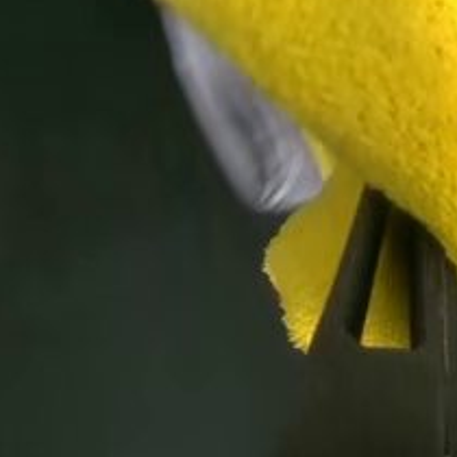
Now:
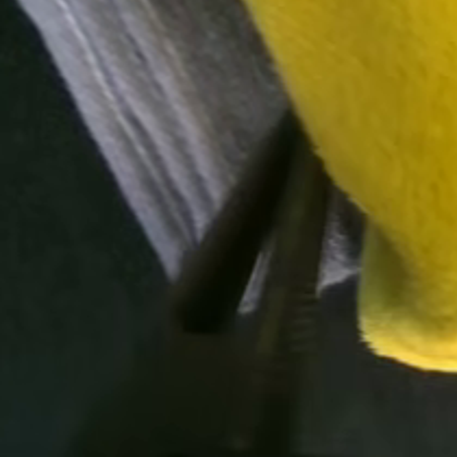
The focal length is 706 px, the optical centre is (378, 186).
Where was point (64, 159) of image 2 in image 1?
[162, 147]
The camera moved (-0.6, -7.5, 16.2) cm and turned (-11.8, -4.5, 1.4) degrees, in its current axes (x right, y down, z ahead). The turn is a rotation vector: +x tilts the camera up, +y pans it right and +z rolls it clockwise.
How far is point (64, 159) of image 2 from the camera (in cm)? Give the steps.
In image 1: (162, 147)
Lens distortion: small
Without the rotation = (162, 147) rotated by (11.8, 4.5, -1.4) degrees = (213, 4)
Parallax in y = 4 - 159 = -155 px
Pixels from centre = 4 - 186 = -182 px
Depth = (focal length * move down - pixels from centre * move ahead) / parallax = (706 * (-7.5) - (-182) * 16.2) / (-155) = (-5295 - (-2948.4)) / (-155) = -2346.6 / (-155) = 15.1 cm
